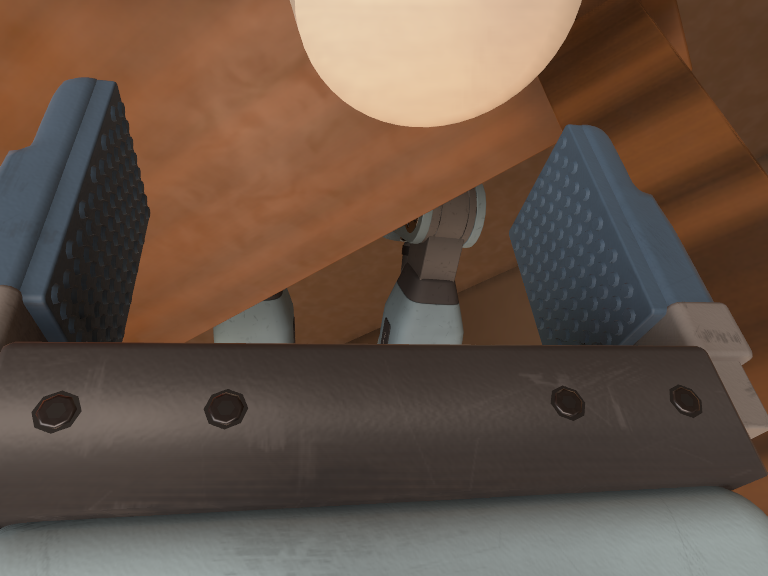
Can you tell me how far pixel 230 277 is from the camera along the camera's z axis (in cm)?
45.9

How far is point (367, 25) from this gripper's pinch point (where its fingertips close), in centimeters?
4.9

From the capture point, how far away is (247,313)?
91.6 centimetres

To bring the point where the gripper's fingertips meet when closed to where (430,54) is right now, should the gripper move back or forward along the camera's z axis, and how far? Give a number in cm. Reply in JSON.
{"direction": "forward", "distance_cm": 2.8}

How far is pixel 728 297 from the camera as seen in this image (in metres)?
0.192

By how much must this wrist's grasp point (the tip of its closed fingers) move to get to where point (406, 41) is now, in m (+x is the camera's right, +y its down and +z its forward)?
(0.015, -0.042, 0.024)

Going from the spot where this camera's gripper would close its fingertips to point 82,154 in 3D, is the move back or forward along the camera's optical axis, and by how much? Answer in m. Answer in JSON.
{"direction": "back", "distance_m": 0.037}

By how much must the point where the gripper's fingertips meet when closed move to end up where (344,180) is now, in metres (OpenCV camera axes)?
(-0.020, -0.048, 0.253)

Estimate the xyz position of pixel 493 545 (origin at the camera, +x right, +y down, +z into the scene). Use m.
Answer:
(0.012, 0.028, 0.057)

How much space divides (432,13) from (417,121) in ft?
0.129

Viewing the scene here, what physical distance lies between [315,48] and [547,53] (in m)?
0.071

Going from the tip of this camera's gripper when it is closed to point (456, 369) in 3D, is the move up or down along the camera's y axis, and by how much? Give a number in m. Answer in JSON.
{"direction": "down", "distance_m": 0.039}

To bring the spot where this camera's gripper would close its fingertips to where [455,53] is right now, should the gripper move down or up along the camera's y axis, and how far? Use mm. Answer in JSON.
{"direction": "up", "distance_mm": 41}

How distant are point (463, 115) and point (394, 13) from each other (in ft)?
0.148

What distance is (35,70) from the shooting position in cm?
29.4

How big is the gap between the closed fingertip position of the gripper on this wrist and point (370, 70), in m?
0.048

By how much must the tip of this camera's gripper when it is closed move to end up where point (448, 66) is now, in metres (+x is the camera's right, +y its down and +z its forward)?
(0.028, -0.038, 0.032)

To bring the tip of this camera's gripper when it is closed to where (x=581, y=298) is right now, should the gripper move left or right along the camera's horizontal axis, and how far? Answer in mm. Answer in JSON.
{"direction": "right", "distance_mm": 50}

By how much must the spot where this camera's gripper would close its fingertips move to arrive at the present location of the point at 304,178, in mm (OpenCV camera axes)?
(-48, -49, 248)

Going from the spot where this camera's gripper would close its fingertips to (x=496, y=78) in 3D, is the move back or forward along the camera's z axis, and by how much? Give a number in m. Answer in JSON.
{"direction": "forward", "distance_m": 0.037}
